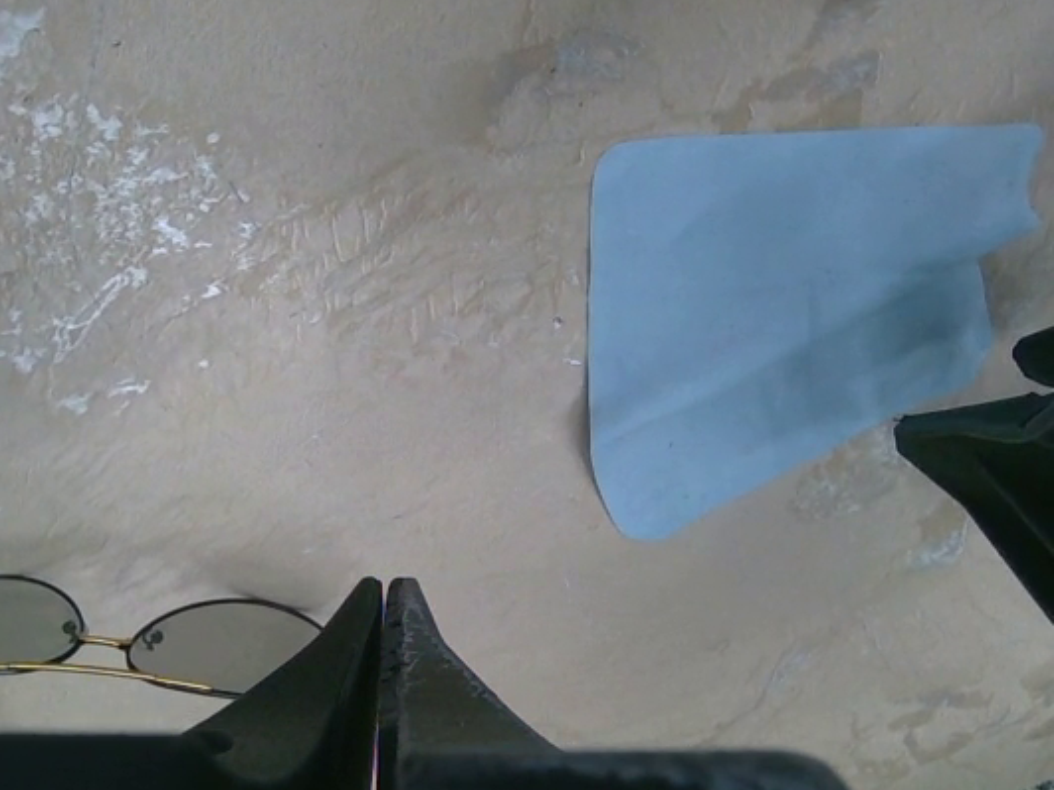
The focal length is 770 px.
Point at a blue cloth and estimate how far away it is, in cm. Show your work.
Location: (787, 299)
Edge pixels: (811, 133), (820, 454)
Apparent span = √((820 - 811)² + (454 - 133)²) = 321 px
True span ≈ 10.1 cm
Depth = focal length · true span / apparent span = 770 · 10.1 / 321 = 24.2 cm
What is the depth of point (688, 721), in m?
0.298
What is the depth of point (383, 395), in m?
0.237
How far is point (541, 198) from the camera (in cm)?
21.9
